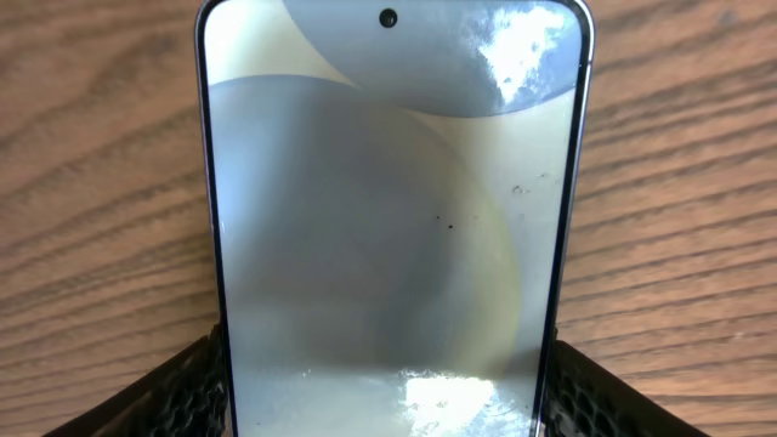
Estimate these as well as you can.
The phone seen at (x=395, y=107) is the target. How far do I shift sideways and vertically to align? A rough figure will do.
Right by 0 cm / up by 6 cm
